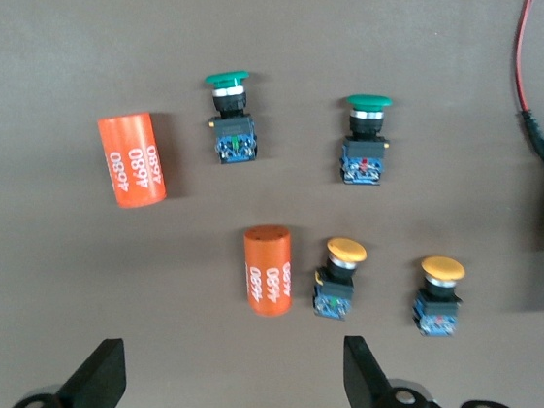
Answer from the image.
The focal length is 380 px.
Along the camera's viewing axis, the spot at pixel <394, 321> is 421 millimetres out.
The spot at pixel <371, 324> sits 423 millimetres from the camera.
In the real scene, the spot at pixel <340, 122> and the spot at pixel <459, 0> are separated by 140 millimetres, point to point.
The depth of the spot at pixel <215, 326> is 424 millimetres.
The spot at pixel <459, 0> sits 324 millimetres from the camera.
